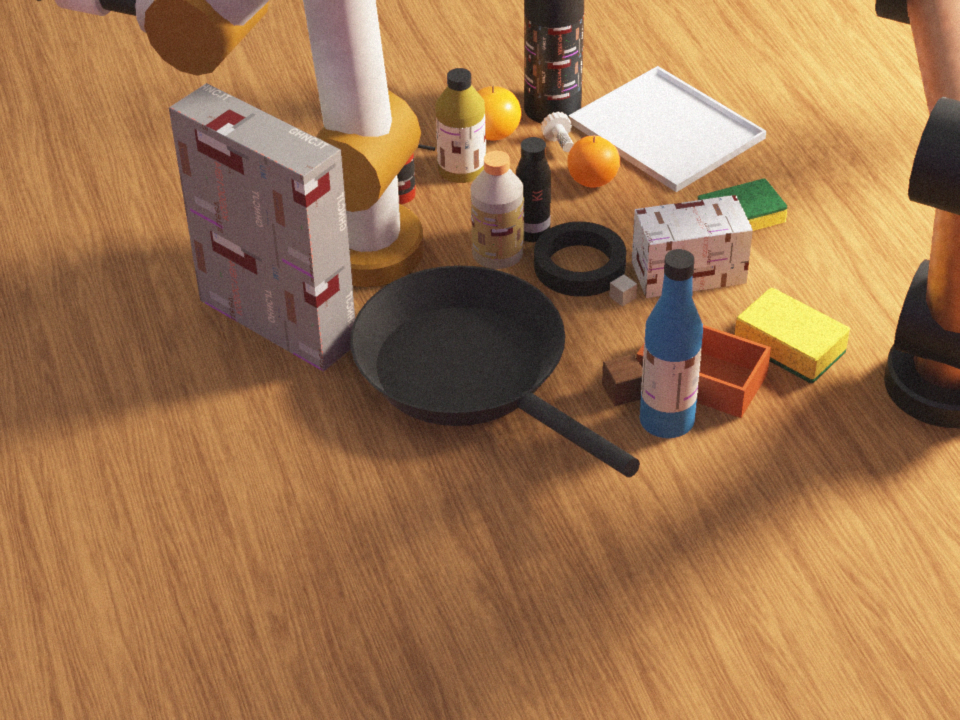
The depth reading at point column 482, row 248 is 2.2 m.
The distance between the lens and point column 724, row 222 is 2.1 m.
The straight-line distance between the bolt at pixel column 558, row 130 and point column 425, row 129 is 0.2 m.
